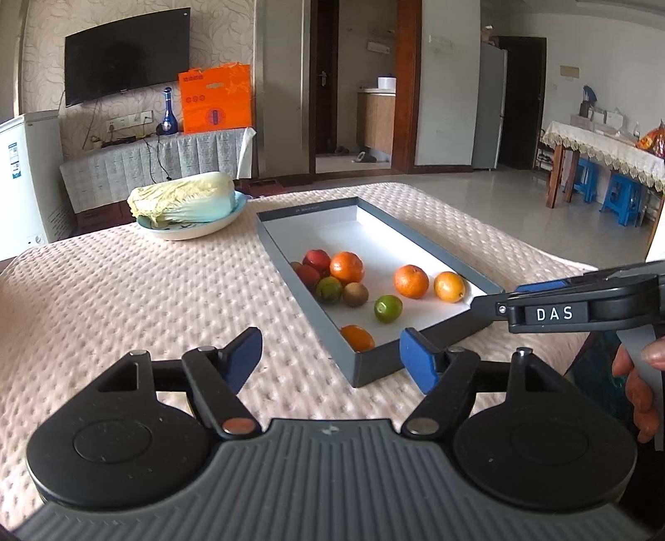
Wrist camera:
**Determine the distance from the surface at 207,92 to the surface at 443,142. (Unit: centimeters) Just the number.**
224.5

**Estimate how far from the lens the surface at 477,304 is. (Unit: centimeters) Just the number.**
20.7

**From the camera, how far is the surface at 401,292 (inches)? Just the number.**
13.0

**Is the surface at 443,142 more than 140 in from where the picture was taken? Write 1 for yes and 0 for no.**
0

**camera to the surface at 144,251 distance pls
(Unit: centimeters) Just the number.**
43.2

